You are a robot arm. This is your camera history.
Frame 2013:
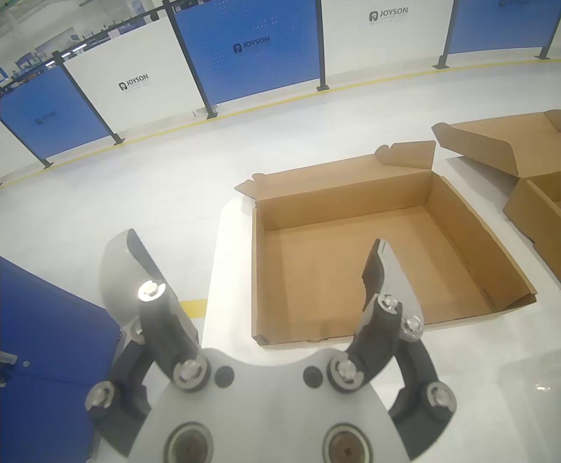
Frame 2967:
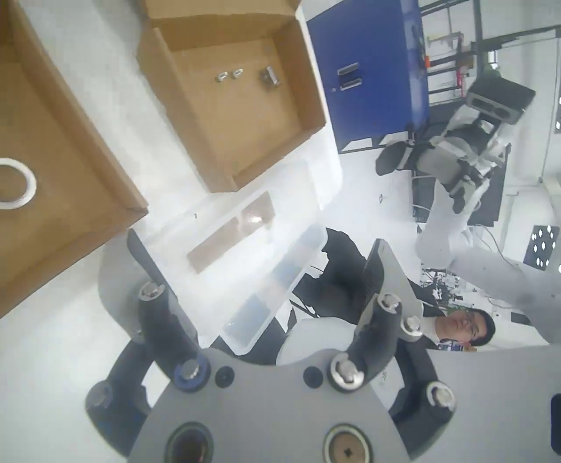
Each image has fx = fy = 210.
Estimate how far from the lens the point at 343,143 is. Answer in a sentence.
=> The point at 343,143 lies at roughly 132 cm from the camera.
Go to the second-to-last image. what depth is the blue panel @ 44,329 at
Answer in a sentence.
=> Along the camera's viewing axis, the blue panel @ 44,329 is 70 cm out.
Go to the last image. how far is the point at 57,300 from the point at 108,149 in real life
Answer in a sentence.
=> Measured in 3D, the distance from the point at 108,149 to the point at 57,300 is 18 cm.
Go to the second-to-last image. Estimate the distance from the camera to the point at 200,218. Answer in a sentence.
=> Relative to the camera, the point at 200,218 sits at a depth of 158 cm.
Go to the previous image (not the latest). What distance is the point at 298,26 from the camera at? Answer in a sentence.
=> Measured from the camera, the point at 298,26 is 211 cm away.
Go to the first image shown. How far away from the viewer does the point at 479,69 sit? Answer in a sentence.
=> The camera is separated from the point at 479,69 by 225 cm.
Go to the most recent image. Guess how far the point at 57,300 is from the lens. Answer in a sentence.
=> Relative to the camera, the point at 57,300 sits at a depth of 22 cm.
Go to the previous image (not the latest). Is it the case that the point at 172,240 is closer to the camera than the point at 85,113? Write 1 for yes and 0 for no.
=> 1
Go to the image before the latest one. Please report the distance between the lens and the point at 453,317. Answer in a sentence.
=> The depth of the point at 453,317 is 26 cm.
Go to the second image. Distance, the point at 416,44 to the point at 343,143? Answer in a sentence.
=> The distance separating the point at 416,44 and the point at 343,143 is roughly 59 cm.
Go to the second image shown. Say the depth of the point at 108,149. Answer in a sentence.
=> Relative to the camera, the point at 108,149 sits at a depth of 20 cm.
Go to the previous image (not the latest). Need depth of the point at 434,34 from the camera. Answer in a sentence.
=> The point at 434,34 sits 215 cm from the camera.
